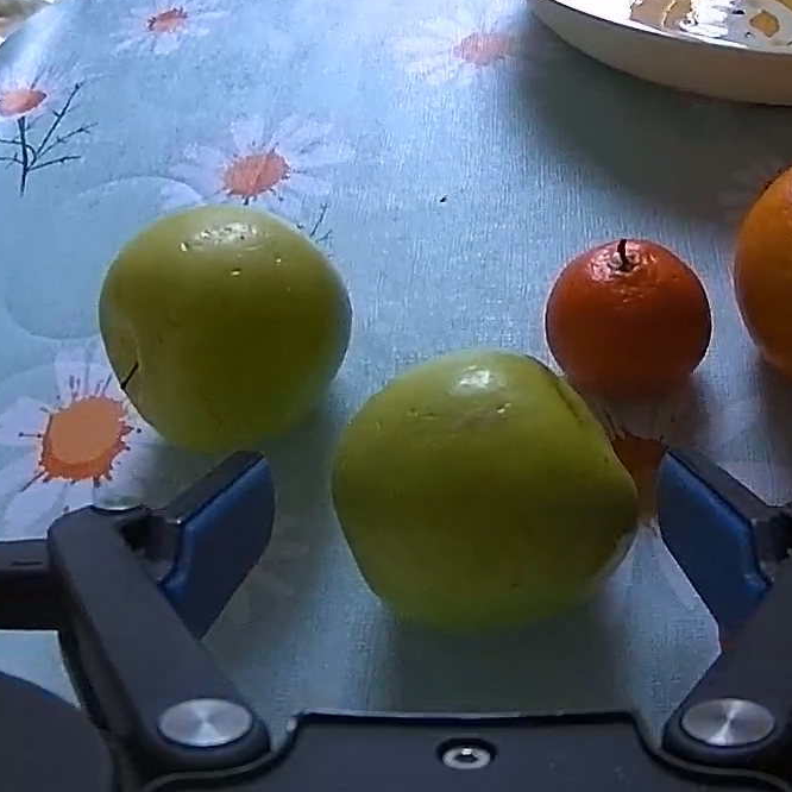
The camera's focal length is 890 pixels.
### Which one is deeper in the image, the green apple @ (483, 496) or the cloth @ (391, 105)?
The cloth.

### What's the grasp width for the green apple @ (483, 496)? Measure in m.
Approximately 0.045 metres.

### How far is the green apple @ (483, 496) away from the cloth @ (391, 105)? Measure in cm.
Approximately 19.1 centimetres.

